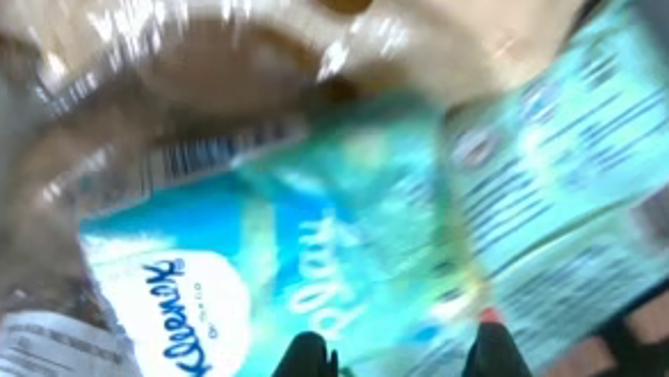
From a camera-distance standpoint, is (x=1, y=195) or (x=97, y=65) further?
(x=1, y=195)

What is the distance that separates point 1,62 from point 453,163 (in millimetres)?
112

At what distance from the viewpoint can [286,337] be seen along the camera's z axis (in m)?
0.16

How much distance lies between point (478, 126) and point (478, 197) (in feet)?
0.06

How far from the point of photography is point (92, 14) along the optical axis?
0.546 ft

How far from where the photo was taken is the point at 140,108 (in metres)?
0.17

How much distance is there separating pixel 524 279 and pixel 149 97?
0.10m

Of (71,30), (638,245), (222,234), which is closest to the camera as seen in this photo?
(222,234)

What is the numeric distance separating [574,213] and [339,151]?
72 mm

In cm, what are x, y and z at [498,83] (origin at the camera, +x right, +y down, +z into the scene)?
(4.0, -2.5, 17.6)

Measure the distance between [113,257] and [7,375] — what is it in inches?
2.57

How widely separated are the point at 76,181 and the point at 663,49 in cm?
15.7

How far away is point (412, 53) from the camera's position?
166 millimetres

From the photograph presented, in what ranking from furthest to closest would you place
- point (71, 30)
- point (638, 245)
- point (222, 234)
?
point (638, 245)
point (71, 30)
point (222, 234)

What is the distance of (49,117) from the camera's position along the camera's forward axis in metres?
0.18

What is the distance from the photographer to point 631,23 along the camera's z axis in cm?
18.0

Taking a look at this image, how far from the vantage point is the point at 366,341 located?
0.17m

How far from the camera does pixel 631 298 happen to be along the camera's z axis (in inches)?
7.57

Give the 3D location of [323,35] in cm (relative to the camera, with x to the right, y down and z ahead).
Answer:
(-0.2, -3.4, 16.1)

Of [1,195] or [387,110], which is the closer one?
[387,110]

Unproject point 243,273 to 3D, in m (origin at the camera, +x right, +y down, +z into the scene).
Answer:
(-0.018, 0.016, 0.152)

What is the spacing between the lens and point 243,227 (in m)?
0.15

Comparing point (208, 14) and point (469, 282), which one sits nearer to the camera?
point (208, 14)
